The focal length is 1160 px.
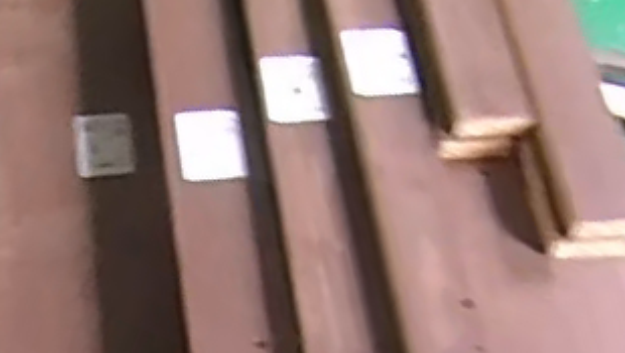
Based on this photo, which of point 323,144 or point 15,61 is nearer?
point 323,144

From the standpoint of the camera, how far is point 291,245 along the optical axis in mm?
755

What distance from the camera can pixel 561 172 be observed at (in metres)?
0.761

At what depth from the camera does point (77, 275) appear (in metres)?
0.815

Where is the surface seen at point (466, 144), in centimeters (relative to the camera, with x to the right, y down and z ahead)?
(10.4, -2.2, 80.1)

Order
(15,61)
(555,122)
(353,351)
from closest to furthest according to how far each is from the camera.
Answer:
(353,351) → (555,122) → (15,61)

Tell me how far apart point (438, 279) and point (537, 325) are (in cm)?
7.0

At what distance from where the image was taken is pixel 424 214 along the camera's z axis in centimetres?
76.2

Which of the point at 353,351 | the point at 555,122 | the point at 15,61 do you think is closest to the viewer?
the point at 353,351

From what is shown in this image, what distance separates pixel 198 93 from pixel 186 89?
1.0cm

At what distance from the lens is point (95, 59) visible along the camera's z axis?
95.2cm

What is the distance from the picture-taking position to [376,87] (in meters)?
0.820

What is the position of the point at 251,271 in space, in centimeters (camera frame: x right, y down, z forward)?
(-4.0, 6.2, 76.4)

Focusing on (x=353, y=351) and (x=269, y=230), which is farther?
(x=269, y=230)

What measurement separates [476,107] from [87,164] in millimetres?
293

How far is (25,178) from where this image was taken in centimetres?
85.7

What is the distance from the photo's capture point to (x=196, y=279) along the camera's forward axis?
76.1 cm

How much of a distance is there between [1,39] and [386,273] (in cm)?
41.2

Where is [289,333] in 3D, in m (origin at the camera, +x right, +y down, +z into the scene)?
(-0.015, 0.099, 0.730)

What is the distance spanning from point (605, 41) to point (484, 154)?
1.259 metres

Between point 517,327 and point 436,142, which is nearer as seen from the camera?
point 517,327

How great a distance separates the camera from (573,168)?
30.10 inches

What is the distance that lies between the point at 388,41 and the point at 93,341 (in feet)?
0.978
